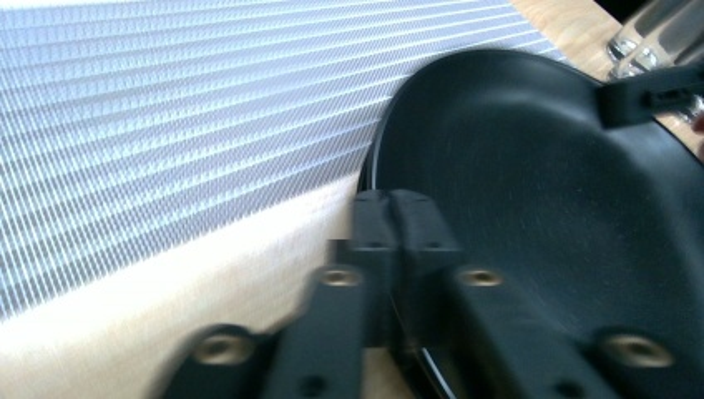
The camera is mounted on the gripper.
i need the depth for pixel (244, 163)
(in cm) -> 17.0 cm
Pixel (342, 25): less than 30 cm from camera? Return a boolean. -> true
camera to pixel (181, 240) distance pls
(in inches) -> 5.7 in
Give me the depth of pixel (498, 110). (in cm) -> 21.4 cm
